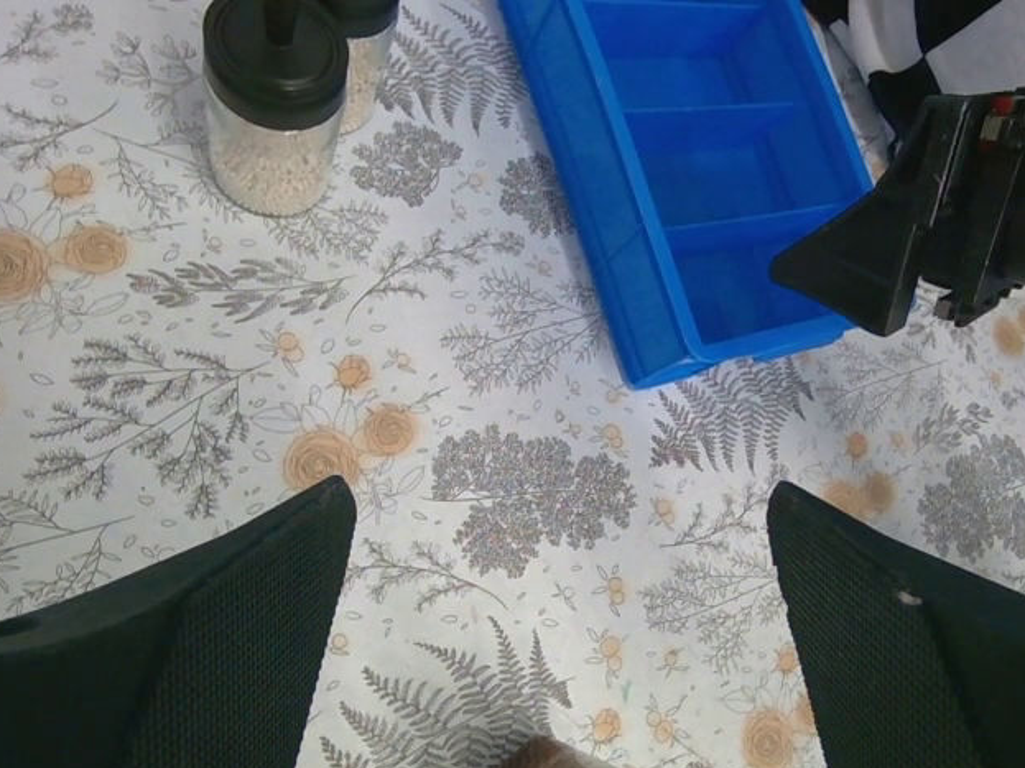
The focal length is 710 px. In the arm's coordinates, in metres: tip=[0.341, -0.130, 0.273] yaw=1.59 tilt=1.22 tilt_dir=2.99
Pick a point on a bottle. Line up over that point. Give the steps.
Bottle: pixel (270, 41)
Going straight down, the gripper lands at: (368, 572)
Offset right in the picture: about -0.080 m
Offset up in the picture: about 0.218 m
Picture right, in the arm's axes = (cos(yaw), sin(yaw)) = (cos(1.59), sin(1.59)) = (-0.019, 1.000)
Picture up, in the arm's axes = (-sin(yaw), cos(yaw)) = (-1.000, -0.019)
Move = offset right * picture right + offset up * picture up = -0.080 * (-0.019, 1.000) + 0.218 * (-1.000, -0.019) = (-0.216, -0.084) m
New position = tip + move = (0.341, -0.130) + (-0.216, -0.084) = (0.125, -0.214) m
Length of the move = sqrt((-0.216)^2 + (-0.084)^2) = 0.232 m
Already lined up (within 0.02 m)? 0.232 >= 0.02, so no
